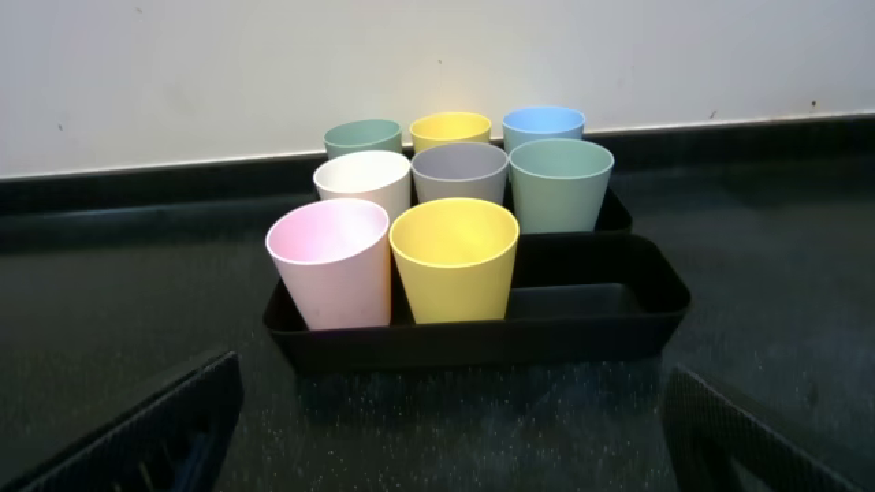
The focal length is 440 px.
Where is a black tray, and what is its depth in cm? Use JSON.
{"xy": [599, 294], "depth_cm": 36.9}
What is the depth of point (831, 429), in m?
0.260
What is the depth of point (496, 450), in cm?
26.3
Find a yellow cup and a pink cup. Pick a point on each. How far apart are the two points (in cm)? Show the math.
Yellow cup: pixel (454, 237), depth ≈ 34.8 cm
Pink cup: pixel (326, 241), depth ≈ 34.2 cm
Offset in the image plane ≈ 9.9 cm
Depth offset = 34.8 − 34.2 = 0.6 cm
Straight-line distance = √(offset in the image plane² + depth offset²) = √(9.9² + 0.6²) = 9.9 cm
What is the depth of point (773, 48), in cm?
51.2
